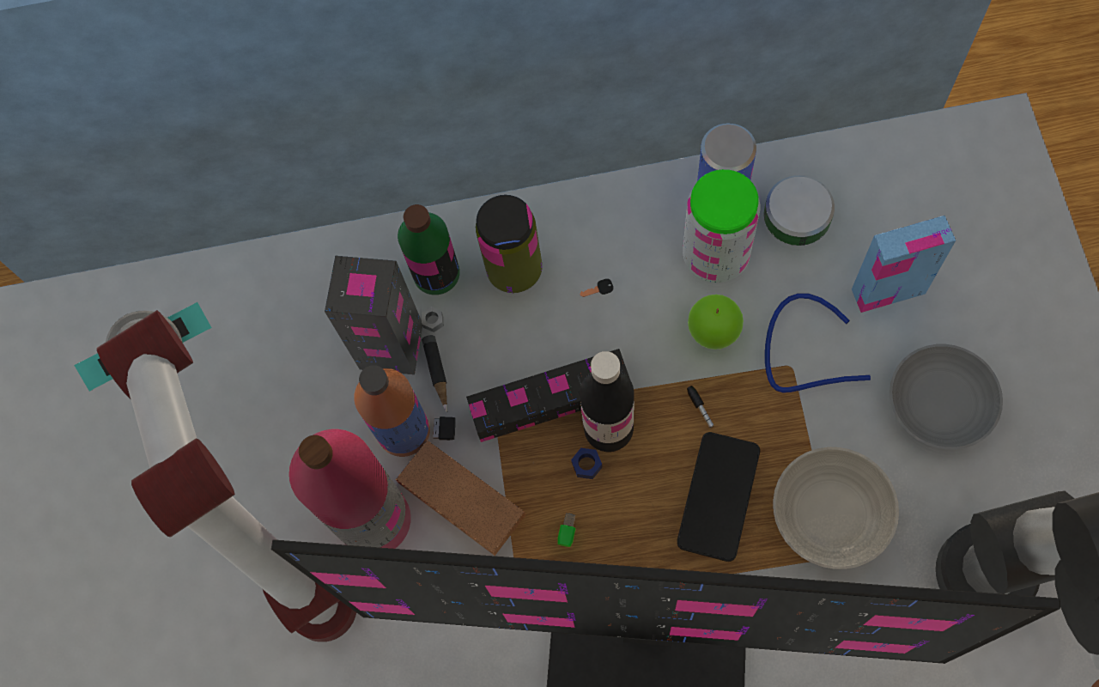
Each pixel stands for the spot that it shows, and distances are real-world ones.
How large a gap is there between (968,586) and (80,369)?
989mm

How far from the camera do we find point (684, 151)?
1.996m

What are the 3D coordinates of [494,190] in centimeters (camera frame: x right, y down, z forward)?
(-8.7, -24.0, 200.1)

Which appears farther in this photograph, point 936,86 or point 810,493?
point 936,86

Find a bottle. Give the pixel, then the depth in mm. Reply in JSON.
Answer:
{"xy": [428, 251], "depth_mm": 1502}

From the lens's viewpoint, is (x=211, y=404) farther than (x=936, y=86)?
No

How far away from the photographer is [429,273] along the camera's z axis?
155.0 centimetres

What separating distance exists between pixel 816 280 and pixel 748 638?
20.43 inches

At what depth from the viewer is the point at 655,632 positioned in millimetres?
1269

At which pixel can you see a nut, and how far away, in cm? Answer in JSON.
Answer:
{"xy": [429, 313], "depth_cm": 159.8}

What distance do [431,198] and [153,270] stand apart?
0.491 m

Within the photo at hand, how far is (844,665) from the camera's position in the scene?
1.430m

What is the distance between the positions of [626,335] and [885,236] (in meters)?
0.337

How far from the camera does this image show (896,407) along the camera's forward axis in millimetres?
1509

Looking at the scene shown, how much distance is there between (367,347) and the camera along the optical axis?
150.0 centimetres

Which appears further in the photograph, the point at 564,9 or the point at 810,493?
the point at 564,9

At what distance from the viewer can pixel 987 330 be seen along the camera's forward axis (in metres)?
1.556

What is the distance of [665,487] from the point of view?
151.2 centimetres

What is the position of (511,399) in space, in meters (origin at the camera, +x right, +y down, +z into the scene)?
(-0.045, 0.067, 1.518)
